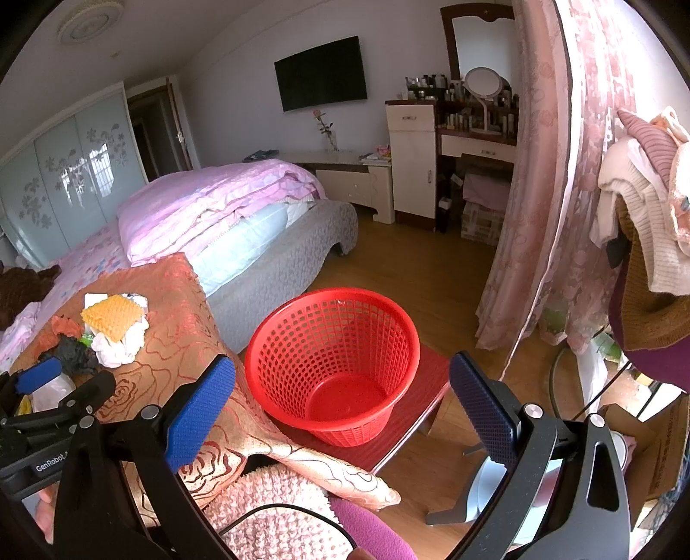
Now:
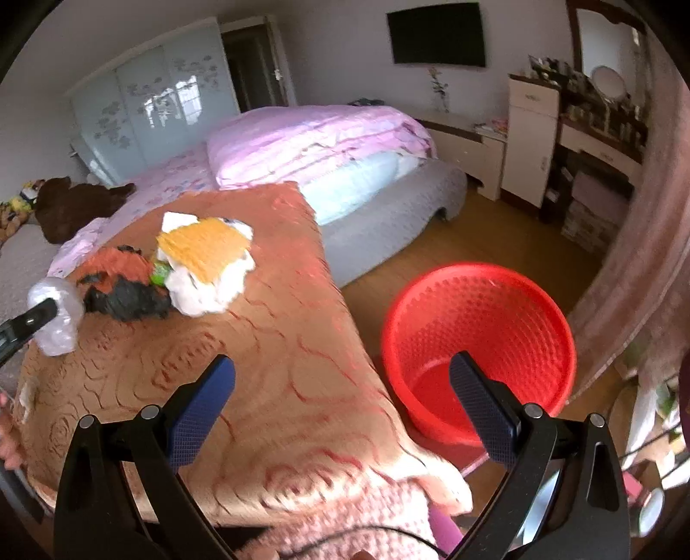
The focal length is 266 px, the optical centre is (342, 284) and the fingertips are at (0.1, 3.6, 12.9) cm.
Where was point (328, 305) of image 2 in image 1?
[197, 346]
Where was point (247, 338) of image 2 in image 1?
[148, 377]
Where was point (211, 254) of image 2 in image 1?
[116, 321]
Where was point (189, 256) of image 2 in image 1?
[102, 324]
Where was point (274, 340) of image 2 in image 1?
[164, 375]
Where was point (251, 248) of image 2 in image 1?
[147, 314]
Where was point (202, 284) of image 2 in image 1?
[113, 343]
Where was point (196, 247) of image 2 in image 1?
[106, 317]
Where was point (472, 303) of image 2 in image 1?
[330, 324]
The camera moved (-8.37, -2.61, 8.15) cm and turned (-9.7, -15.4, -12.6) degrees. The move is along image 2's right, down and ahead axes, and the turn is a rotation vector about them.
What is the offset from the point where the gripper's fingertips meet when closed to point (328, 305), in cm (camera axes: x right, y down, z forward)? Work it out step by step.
In image 1: (197, 346)
Lens distortion: too large to triangulate
Depth ≈ 22.0 cm
Right of the camera = (x - centre x) × depth / focal length = (328 - 342) × 22.0 / 266 = -1.2 cm
Down from the camera = (y - centre y) × depth / focal length = (305 - 284) × 22.0 / 266 = 1.7 cm
Offset = (right, down, depth) - fingertips = (-1.2, 1.7, 22.0) - (0.1, 3.6, 12.9) = (-1.3, -1.9, 9.1) cm
Between the fingers? no
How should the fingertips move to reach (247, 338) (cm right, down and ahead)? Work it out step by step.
In image 1: (148, 377)
Lens distortion: too large to triangulate
Depth ≈ 20.6 cm
Right of the camera ≈ -7.8 cm
Down from the camera ≈ 4.5 cm
Offset = (right, down, depth) - fingertips = (-7.8, 4.5, 20.6) - (0.1, 3.6, 12.9) = (-7.9, 0.9, 7.7) cm
Between the fingers? no
